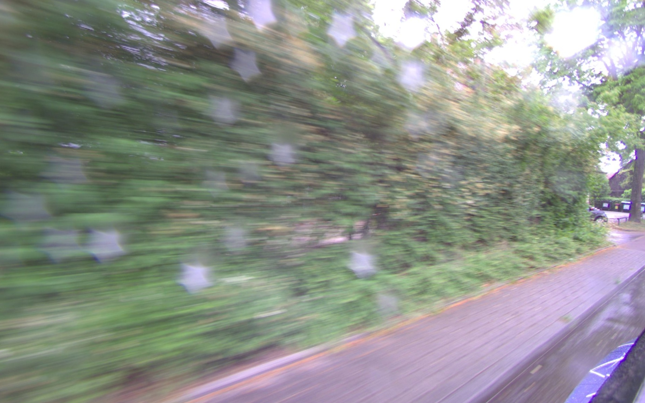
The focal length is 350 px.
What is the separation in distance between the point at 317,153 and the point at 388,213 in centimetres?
164

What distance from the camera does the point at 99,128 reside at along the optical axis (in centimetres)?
242

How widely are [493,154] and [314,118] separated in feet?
14.4

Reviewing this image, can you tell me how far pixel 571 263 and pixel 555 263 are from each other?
65 centimetres

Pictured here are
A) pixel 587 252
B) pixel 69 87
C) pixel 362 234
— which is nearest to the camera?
pixel 69 87

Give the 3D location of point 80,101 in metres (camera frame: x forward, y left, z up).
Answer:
(2.34, 1.64, 0.65)

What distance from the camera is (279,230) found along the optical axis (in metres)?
3.49

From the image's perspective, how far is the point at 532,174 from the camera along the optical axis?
811cm

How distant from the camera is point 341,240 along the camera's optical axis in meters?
4.34

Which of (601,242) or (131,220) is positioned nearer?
(131,220)

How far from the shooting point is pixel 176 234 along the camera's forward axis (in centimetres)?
281

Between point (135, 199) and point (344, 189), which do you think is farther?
point (344, 189)

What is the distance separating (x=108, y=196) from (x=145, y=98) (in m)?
0.74

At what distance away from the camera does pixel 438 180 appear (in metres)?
5.53

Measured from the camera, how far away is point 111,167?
2469 mm

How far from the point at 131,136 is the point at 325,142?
1945 mm

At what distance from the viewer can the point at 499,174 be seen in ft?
21.8

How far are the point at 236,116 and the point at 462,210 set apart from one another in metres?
4.28

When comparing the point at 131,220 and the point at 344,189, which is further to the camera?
the point at 344,189

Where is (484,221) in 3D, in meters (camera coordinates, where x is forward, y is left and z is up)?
(6.79, -3.19, -0.38)

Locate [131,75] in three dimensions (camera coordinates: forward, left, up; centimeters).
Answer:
(240, 133, 84)

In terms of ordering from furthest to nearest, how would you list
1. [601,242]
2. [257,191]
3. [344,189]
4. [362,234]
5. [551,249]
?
[601,242], [551,249], [362,234], [344,189], [257,191]

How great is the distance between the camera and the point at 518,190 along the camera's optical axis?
7810 millimetres
